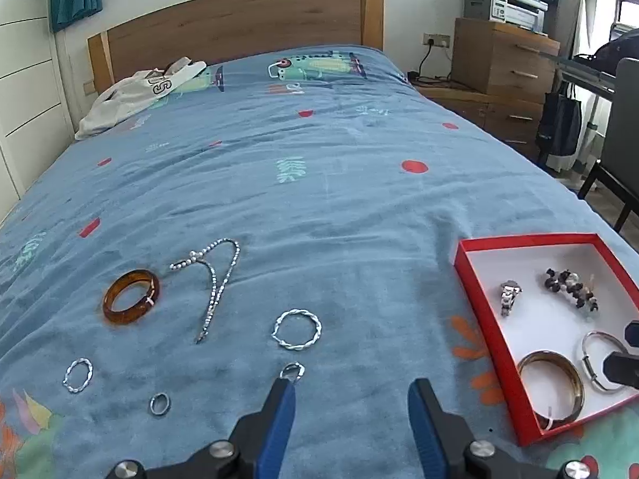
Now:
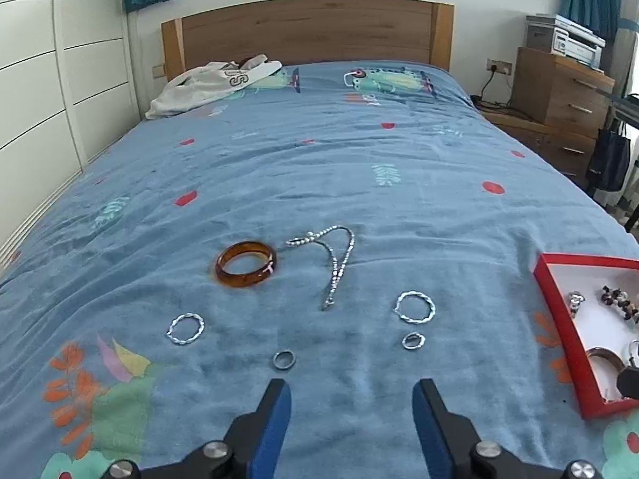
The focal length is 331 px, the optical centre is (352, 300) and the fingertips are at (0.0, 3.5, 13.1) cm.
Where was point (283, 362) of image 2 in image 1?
[159, 407]
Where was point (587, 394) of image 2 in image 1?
[522, 416]
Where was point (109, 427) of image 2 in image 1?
out of view
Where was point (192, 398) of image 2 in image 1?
[85, 449]
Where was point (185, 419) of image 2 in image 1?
[81, 471]
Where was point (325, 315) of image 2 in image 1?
[199, 349]
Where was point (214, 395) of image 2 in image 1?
[104, 444]
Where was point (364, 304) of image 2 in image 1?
[240, 331]
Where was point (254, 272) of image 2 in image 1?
[134, 307]
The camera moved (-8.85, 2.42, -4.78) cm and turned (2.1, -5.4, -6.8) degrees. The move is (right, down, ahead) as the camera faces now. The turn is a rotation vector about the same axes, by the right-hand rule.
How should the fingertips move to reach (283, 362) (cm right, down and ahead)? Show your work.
In image 1: (159, 407)
Lens distortion: too large to triangulate
Depth by eye ≈ 29.6 cm
Right of the camera ≈ -6.3 cm
Down from the camera ≈ 5.7 cm
From the fingertips = (right, down, depth) − fingertips = (-6.3, 5.7, 29.6) − (0.0, 3.5, 13.1) = (-6.3, 2.2, 16.5) cm
Between the fingers? no
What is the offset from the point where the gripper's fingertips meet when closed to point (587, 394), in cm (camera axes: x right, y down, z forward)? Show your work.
In image 1: (522, 416)
Lens distortion: large, but it mostly cancels out here
With the camera's turn undone = (522, 416) rotated by (-2.1, 5.4, 6.8) degrees = (549, 459)
Parallax in y = 459 − 394 = 65 px
Pixels from centre = 459 − 300 = 159 px
Depth = (focal length × move down − pixels from centre × move ahead) ÷ parallax = (331 × 2.42 − 159 × (-4.78)) ÷ 65 = (801.02 − (-760.02)) ÷ 65 = 1561.04 ÷ 65 = 24.0 cm
Right of the camera ≈ 21.7 cm
Down from the camera ≈ 8.7 cm
From the fingertips = (right, down, depth) − fingertips = (21.7, 8.7, 24.0) − (0.0, 3.5, 13.1) = (21.7, 5.2, 10.9) cm
Between the fingers? no
